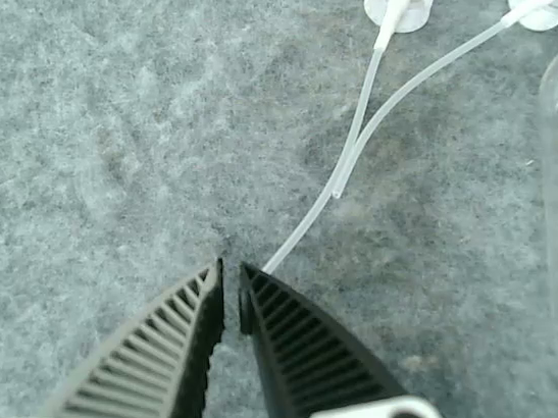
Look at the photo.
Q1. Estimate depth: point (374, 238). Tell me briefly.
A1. From where the picture was taken, point (374, 238) is about 14.8cm away.

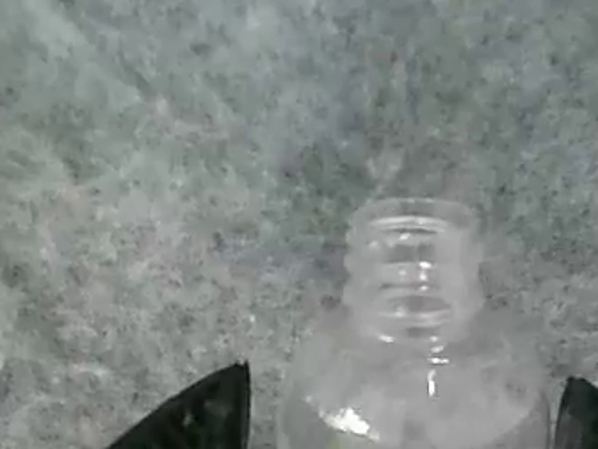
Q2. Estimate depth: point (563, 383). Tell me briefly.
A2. From where the picture was taken, point (563, 383) is about 14.3cm away.

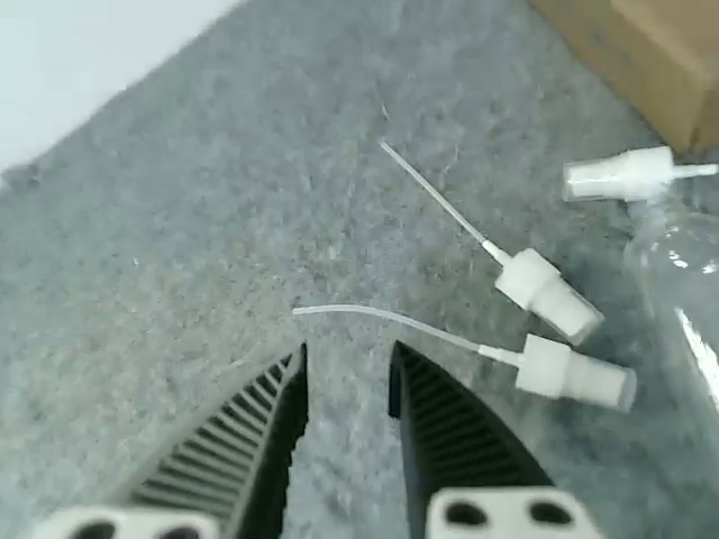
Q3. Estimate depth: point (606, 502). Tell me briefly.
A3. From where the picture was taken, point (606, 502) is about 18.9cm away.

